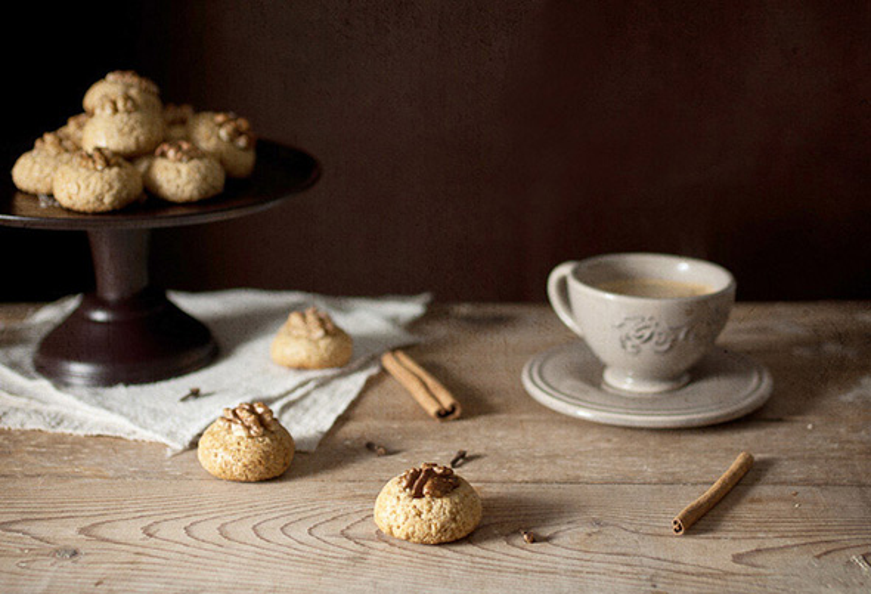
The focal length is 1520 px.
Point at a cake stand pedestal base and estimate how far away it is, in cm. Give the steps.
Location: (123, 324)
Endpoints: (87, 384), (148, 231)
Size in pixels = √((148 − 87)² + (384 − 231)²) = 165 px
Real size ≈ 10.6 cm
Depth = focal length × real size / size in pixels = 1520 × 10.6 / 165 = 97.6 cm
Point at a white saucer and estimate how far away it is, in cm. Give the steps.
Location: (663, 410)
Endpoints: (524, 386), (769, 395)
Size in pixels = √((769 − 524)² + (395 − 386)²) = 245 px
Real size ≈ 15.0 cm
Depth = focal length × real size / size in pixels = 1520 × 15.0 / 245 = 93.1 cm
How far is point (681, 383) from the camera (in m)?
0.943
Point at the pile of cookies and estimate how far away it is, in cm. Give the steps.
Location: (136, 151)
Endpoints: (15, 163), (254, 139)
Size in pixels = √((254 − 15)² + (163 − 139)²) = 240 px
Real size ≈ 14.9 cm
Depth = focal length × real size / size in pixels = 1520 × 14.9 / 240 = 94.4 cm
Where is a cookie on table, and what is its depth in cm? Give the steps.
Location: (428, 506)
Endpoints: (375, 507), (480, 506)
Size in pixels = √((480 − 375)² + (507 − 506)²) = 105 px
Real size ≈ 5.4 cm
Depth = focal length × real size / size in pixels = 1520 × 5.4 / 105 = 78.2 cm
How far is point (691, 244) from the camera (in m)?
1.234
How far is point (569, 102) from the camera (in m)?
1.186
